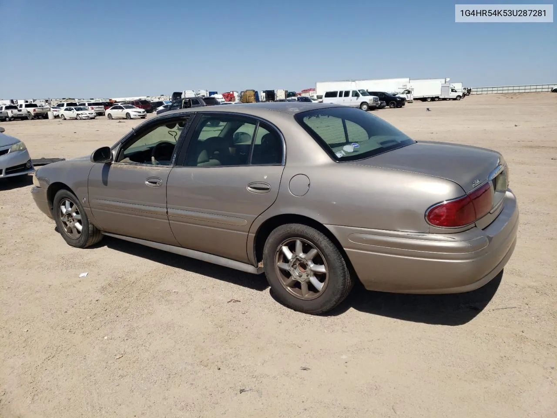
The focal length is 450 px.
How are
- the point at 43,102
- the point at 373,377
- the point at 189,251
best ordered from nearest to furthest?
1. the point at 373,377
2. the point at 189,251
3. the point at 43,102

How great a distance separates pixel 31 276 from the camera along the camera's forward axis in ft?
14.8

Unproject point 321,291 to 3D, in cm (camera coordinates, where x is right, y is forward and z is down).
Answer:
(32, 333, 61)

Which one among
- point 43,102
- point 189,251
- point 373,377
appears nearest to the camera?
point 373,377

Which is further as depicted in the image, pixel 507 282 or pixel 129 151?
pixel 129 151

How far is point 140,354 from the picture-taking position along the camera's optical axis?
3.10 meters

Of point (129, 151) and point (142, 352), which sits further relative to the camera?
point (129, 151)

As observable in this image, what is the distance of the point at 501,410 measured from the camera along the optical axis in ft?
7.79

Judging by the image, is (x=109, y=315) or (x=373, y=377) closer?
(x=373, y=377)

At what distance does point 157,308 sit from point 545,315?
3.01 meters

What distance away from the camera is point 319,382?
270 centimetres

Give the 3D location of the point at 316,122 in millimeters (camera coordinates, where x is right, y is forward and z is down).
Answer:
(313, 3668, -715)

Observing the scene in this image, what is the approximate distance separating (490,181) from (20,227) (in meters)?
6.03

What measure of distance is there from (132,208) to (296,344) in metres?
2.21

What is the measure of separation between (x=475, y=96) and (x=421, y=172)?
82.8 m

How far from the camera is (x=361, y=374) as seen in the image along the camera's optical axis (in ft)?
9.02

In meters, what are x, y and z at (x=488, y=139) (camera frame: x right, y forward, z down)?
(6.49, 13.74, -2.14)

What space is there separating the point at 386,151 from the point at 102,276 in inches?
117

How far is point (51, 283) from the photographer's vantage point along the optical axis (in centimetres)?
434

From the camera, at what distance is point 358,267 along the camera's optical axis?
3.12 metres

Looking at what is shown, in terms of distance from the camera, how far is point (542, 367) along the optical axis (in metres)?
2.70

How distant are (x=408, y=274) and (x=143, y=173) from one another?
2.63 meters

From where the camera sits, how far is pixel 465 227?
2.83 metres
